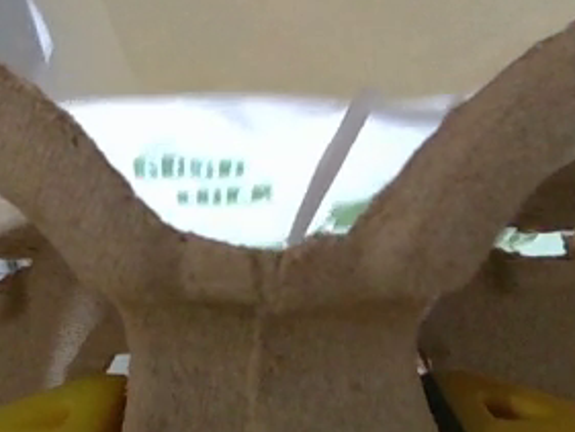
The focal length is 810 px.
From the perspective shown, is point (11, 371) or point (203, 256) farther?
point (11, 371)

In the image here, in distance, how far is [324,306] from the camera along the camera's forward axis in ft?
0.226

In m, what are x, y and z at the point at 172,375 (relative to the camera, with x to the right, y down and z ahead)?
(-0.010, 0.013, 0.069)

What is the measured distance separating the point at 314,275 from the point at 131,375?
18mm

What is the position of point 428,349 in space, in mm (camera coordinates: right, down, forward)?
(17, 16, 103)

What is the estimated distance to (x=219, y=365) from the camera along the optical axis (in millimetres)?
69

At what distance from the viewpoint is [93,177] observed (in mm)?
67

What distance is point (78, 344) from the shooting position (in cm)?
10.7

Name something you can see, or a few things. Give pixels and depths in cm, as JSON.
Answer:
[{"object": "carrier", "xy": [275, 336], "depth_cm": 6.9}]

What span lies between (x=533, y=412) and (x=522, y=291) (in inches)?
1.07

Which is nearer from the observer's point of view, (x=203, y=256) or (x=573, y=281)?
(x=203, y=256)

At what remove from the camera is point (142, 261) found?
0.067 meters

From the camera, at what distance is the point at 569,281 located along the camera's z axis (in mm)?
108

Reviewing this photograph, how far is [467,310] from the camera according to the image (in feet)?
0.341

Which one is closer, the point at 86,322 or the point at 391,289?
the point at 391,289

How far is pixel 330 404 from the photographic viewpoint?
68 millimetres
